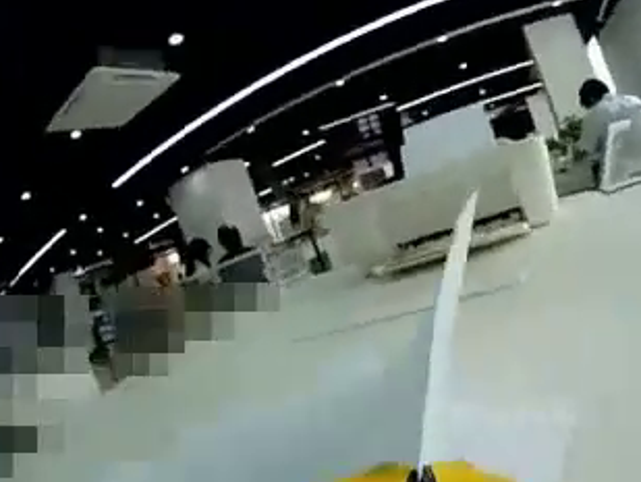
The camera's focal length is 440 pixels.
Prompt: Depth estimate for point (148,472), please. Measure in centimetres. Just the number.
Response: 30.2

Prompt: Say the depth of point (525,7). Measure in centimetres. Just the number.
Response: 428.2

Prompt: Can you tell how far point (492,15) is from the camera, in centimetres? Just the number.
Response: 446.4

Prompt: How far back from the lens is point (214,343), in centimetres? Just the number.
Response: 77.5

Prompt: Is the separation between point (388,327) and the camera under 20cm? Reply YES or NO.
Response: NO

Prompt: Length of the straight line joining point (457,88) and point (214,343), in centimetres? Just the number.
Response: 577.4

